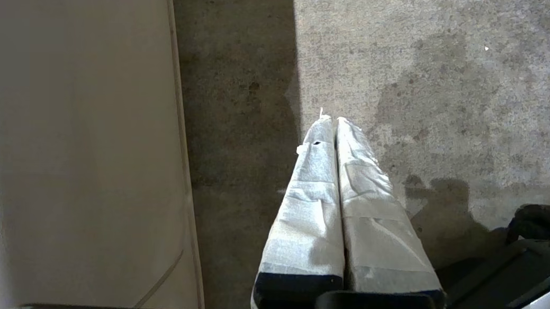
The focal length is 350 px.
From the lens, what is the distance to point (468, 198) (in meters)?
0.521

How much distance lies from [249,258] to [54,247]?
0.427 meters

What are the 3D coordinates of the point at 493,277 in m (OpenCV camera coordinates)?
(0.227, 0.128, 0.340)

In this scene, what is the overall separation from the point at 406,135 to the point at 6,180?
1.597 feet

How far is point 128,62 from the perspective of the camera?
0.867 feet

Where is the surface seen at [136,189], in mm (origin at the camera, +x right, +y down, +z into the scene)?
(-105, 27, 270)

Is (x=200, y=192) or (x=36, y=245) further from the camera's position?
(x=200, y=192)

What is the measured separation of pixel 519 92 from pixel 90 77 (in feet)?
1.828

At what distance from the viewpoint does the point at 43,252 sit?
171mm

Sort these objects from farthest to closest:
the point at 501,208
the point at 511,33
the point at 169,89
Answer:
the point at 501,208 > the point at 511,33 > the point at 169,89

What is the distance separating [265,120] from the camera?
54.3 centimetres

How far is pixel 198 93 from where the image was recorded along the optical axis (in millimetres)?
550

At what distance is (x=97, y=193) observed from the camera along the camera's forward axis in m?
0.218

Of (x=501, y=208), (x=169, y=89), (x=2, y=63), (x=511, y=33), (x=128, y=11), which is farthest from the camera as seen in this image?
(x=501, y=208)

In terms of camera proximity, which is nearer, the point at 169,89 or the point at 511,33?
the point at 169,89

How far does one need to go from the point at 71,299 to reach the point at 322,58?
436 millimetres

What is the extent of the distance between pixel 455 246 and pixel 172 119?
473 millimetres

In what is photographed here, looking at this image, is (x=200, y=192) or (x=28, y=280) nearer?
(x=28, y=280)

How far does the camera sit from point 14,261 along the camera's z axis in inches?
6.19

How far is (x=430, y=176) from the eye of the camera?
0.524 metres

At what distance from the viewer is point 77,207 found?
19.7 cm

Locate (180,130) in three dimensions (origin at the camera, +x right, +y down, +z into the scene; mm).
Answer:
(-102, -27, 383)

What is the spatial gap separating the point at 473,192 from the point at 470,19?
0.872ft
